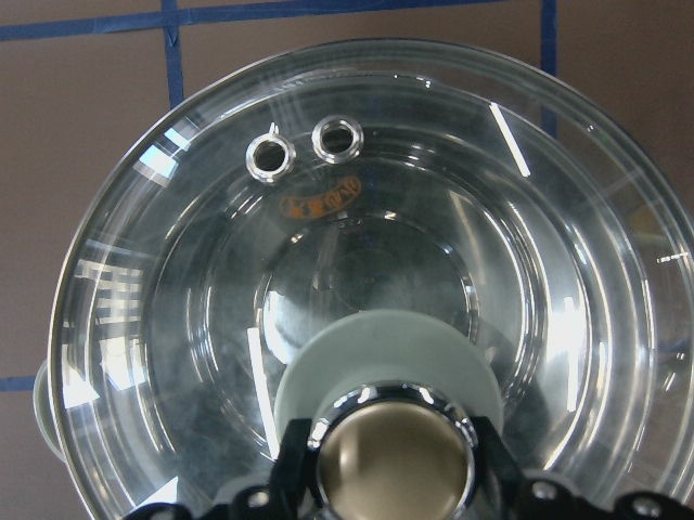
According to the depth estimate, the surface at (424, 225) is 27.0 centimetres from the camera.
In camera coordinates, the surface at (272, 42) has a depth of 32.1 centimetres.
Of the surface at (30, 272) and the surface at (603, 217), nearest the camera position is the surface at (603, 217).
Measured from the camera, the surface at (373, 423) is 12.9 centimetres away.
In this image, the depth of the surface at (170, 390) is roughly 23.0 centimetres.
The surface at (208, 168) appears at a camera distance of 20.3 centimetres.
